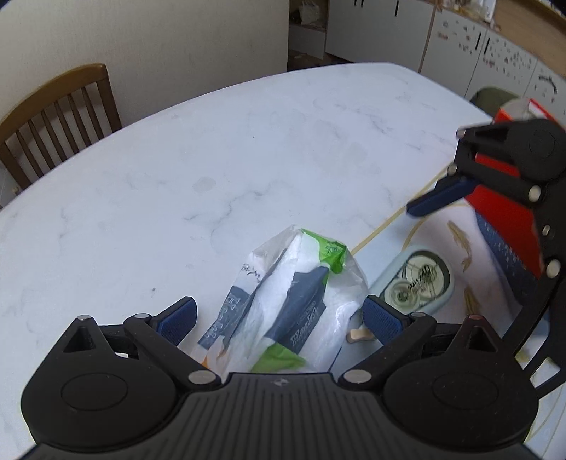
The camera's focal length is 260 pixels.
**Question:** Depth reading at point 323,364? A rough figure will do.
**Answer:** ~14 centimetres.

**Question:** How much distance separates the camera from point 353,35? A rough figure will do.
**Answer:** ~178 centimetres.

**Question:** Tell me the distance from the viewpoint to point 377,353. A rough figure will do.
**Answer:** ~7 centimetres.

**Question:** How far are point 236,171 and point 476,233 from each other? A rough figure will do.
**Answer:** ~24 centimetres.

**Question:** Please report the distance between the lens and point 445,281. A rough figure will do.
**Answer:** ~16 centimetres.

